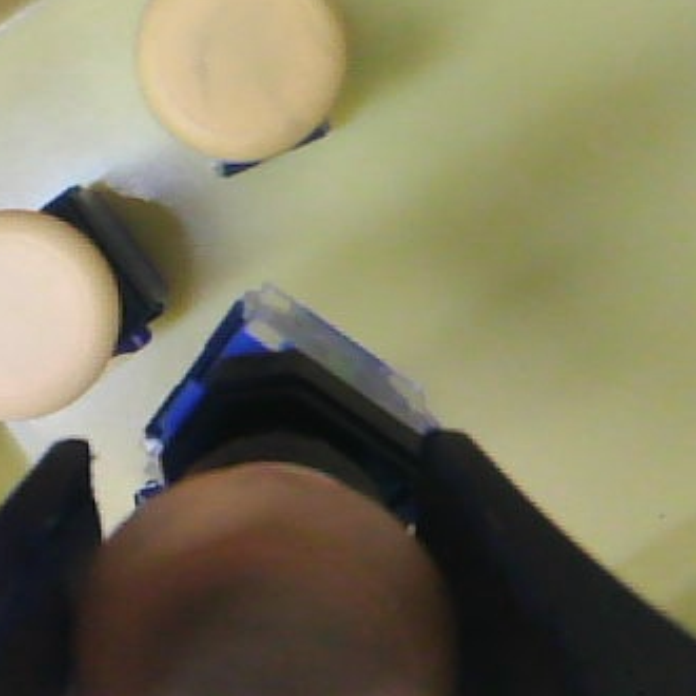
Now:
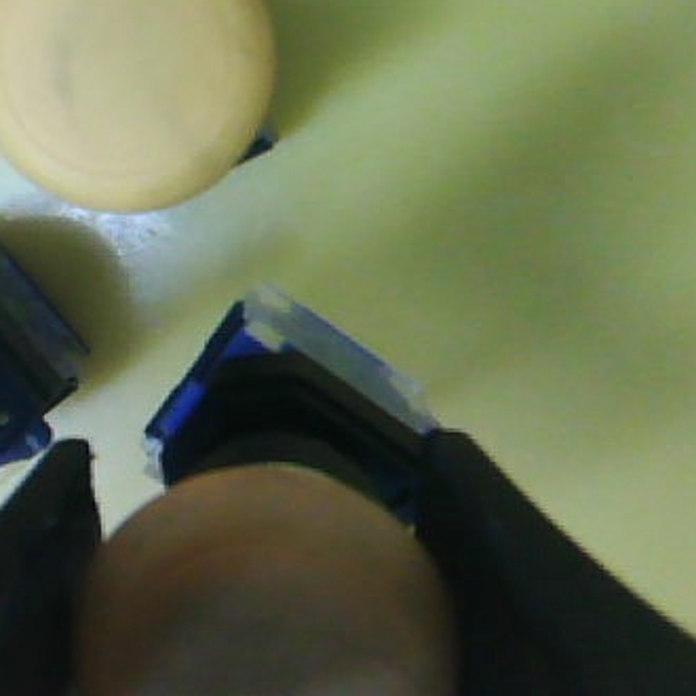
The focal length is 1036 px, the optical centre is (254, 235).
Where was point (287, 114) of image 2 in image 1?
[340, 110]
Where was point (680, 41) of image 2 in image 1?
[644, 76]
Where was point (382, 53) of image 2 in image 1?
[413, 72]
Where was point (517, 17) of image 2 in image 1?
[519, 50]
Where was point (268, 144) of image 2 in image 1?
[323, 132]
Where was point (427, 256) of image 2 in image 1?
[439, 232]
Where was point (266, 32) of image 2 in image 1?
[343, 41]
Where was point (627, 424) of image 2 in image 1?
[589, 375]
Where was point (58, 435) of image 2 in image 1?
[139, 357]
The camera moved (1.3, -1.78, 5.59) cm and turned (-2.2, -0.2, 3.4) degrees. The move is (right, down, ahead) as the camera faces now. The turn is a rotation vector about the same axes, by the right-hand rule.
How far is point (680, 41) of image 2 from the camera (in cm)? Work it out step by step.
Same point in image 1: (644, 76)
Lens distortion: small
Corrected for the turn = (644, 76) rotated by (2.2, 0.2, -3.4) degrees = (640, 12)
Disparity in x = 640 - 680 = -40 px
Pixels from centre = 640 - 254 = 386 px
Depth = (focal length · move right - pixels from centre · move ahead) / disparity = (1036 · 1.3 - 386 · 5.59) / (-40) = (1346.8 - 2157.74) / (-40) = -810.94 / (-40) = 20.3 cm
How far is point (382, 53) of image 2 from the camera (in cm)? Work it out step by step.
Same point in image 1: (413, 72)
Lens distortion: small
Corrected for the turn = (413, 72) rotated by (2.2, 0.2, -3.4) degrees = (407, 22)
Disparity in y = 22 - 53 = -31 px
Pixels from centre = 22 - 235 = -213 px
Depth = (focal length · move down - pixels from centre · move ahead) / disparity = (1036 · (-1.78) - (-213) · 5.59) / (-31) = (-1844.08 - (-1190.67)) / (-31) = -653.41 / (-31) = 21.1 cm
